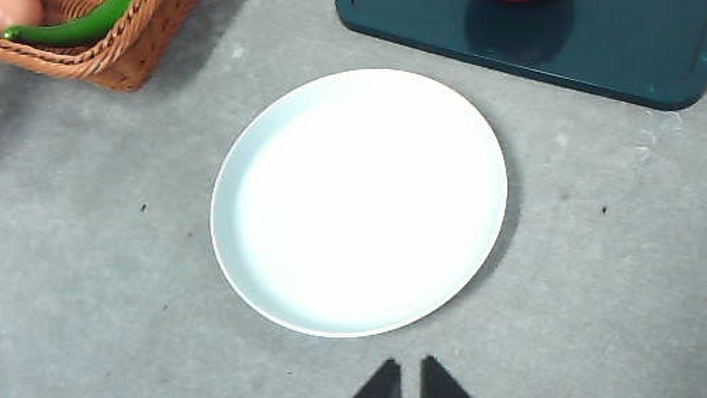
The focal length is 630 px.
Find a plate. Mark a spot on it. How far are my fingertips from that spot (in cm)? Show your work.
Where the fingertips would meet: at (412, 379), depth ≈ 12.3 cm
Plate: at (357, 211), depth ≈ 40.0 cm
Forward = object depth - fingertip depth = 40.0 - 12.3 = 27.7 cm
Right of the fingertips ≈ -3.3 cm
Down from the fingertips ≈ -4.0 cm
Distance = √(forward² + right² + down²) = √(27.7² + (-3.3)² + (-4.0)²) = 28.2 cm
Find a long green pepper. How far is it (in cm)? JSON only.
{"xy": [89, 28], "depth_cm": 46.2}
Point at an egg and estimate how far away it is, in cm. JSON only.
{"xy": [7, 0], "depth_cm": 47.0}
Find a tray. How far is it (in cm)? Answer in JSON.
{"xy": [631, 28], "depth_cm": 42.6}
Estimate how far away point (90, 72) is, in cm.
41.1
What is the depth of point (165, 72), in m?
0.483
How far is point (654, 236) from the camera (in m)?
0.367
